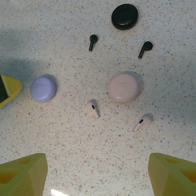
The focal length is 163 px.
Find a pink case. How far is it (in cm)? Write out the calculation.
Location: (124, 87)
Opposite edges: (118, 74), (132, 100)
Apparent size = √((132 − 118)² + (100 − 74)²) = 30 px
Physical size ≈ 4.8 cm
Depth = focal length × physical size / apparent size = 163 × 4.8 / 30 = 26.1 cm
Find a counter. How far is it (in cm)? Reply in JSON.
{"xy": [194, 83], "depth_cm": 25.0}
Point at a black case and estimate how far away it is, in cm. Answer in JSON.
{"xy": [124, 16], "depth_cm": 28.8}
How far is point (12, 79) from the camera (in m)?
0.258
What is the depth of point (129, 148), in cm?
25.1
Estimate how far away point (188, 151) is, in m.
0.231
